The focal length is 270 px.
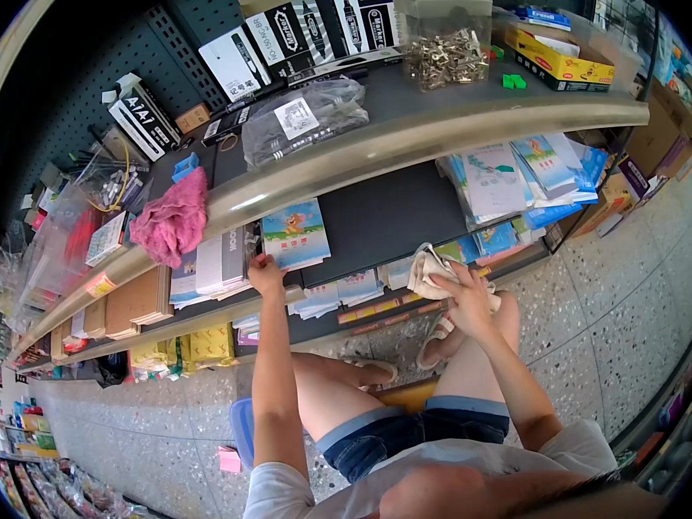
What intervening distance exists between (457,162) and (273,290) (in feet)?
1.637

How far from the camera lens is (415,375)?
0.986 metres

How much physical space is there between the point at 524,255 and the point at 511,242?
0.093 metres

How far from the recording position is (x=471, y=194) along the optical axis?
53.7 cm

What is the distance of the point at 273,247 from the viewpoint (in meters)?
0.584

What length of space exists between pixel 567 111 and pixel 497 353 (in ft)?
1.289

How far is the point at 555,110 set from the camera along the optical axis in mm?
235

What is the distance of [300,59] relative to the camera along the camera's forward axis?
341 millimetres

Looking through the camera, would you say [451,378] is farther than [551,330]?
No

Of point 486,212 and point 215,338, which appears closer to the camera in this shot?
point 486,212

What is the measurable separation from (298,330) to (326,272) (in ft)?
1.503

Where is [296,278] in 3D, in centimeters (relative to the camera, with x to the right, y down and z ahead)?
(-11.1, 4.4, 59.1)

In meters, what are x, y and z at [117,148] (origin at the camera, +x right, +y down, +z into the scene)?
(-0.424, -0.210, 0.324)

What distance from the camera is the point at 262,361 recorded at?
0.402 m

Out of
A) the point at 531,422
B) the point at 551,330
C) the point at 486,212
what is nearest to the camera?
the point at 531,422

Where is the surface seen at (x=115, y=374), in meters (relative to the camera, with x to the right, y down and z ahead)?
(-1.273, 0.636, 0.943)

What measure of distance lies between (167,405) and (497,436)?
158.1 cm

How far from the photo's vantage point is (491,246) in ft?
2.947

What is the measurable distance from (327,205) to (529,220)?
1.613 feet

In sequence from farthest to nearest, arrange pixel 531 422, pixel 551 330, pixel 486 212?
pixel 551 330
pixel 486 212
pixel 531 422

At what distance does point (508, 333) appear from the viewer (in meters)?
0.526

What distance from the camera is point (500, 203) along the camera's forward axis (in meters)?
0.503

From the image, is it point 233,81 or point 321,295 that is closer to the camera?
point 233,81
